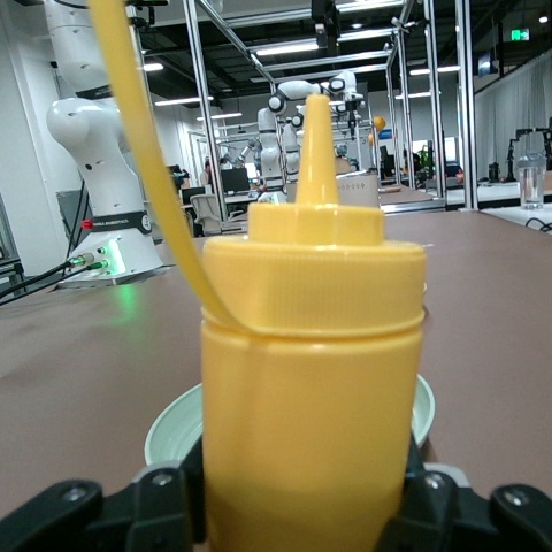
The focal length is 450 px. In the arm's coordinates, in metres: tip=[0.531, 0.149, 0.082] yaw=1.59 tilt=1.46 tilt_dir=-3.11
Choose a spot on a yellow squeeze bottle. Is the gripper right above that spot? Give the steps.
Yellow squeeze bottle: pixel (308, 391)
Where the gripper would land: below the picture
Offset right in the picture ≈ 0.009 m
Offset up in the picture ≈ -0.064 m, ignoring height (the point only appears above the landing spot because of the viewpoint)
Picture right, in the arm's axes = (cos(yaw), sin(yaw)) = (cos(1.59), sin(1.59)) = (-0.019, 1.000)
Picture up, in the arm's axes = (-sin(yaw), cos(yaw)) = (-1.000, -0.019)
Move = offset right * picture right + offset up * picture up = 0.009 * (-0.019, 1.000) + (-0.064) * (-1.000, -0.019) = (0.064, 0.010) m
New position = tip + move = (0.531, 0.149) + (0.064, 0.010) = (0.595, 0.159) m
Distance to move = sqrt(0.064^2 + 0.010^2) = 0.065 m
Lined up (within 0.02 m)? 0.065 >= 0.02, so no
